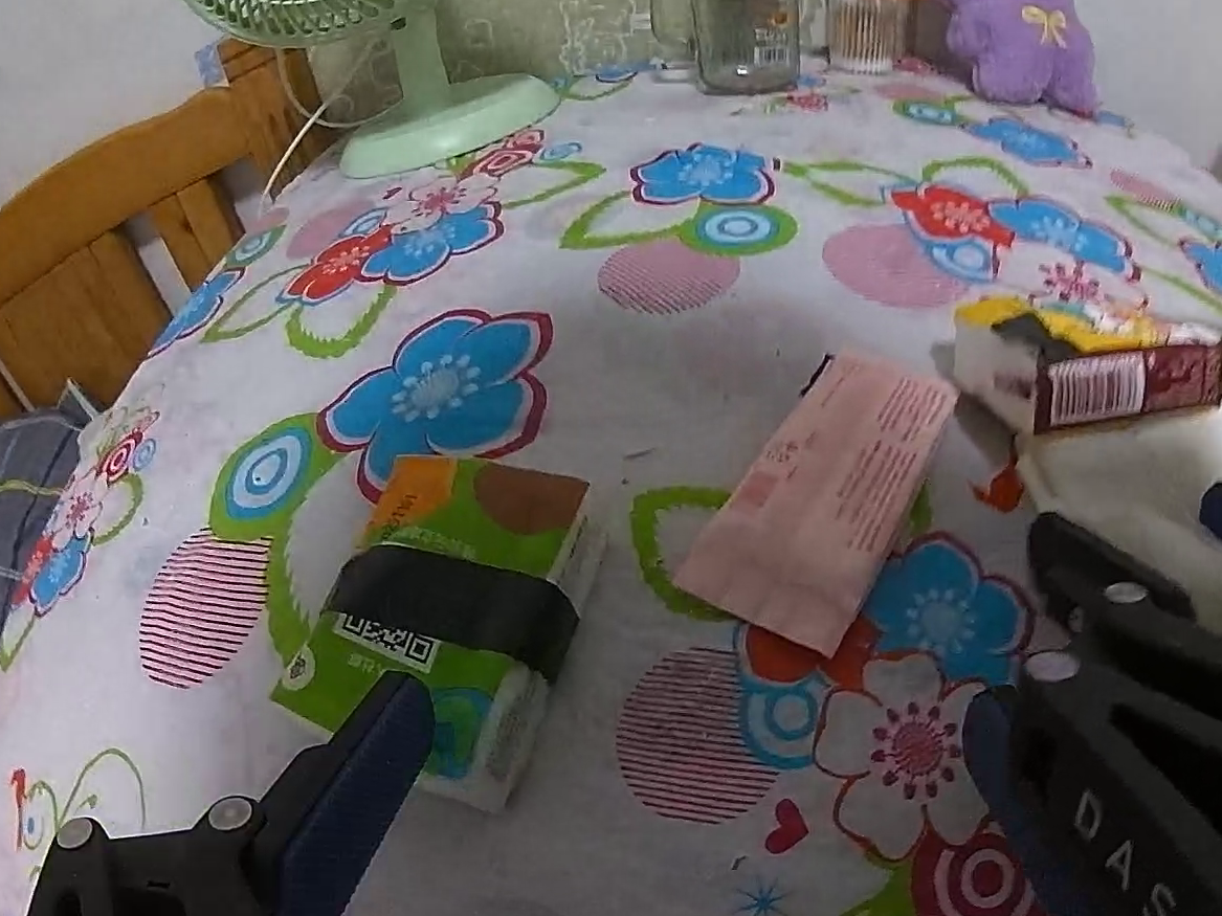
* **camera depth of the green tissue pack:** 11.8 centimeters
* **the floral tabletop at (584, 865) depth:** 10.7 centimeters
* **the pink packet width across:** 3.9 centimeters
